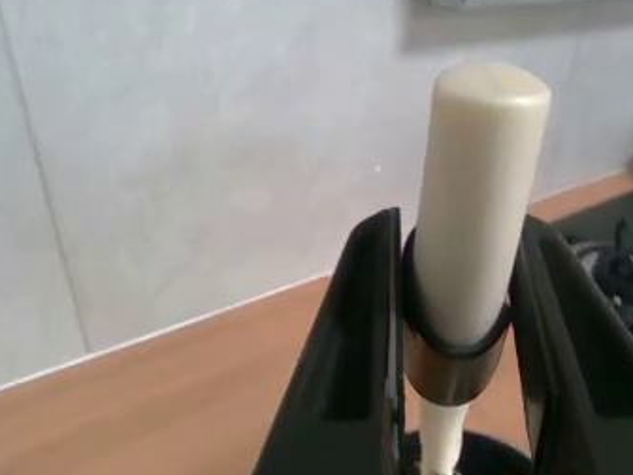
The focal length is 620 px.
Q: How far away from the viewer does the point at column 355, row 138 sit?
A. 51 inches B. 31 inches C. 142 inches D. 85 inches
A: B. 31 inches
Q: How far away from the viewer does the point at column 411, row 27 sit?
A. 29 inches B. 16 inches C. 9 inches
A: A. 29 inches
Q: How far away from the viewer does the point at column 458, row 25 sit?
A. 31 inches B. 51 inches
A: A. 31 inches
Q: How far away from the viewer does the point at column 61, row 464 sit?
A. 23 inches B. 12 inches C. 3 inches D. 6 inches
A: A. 23 inches
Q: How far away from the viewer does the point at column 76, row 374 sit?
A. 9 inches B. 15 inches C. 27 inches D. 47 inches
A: C. 27 inches
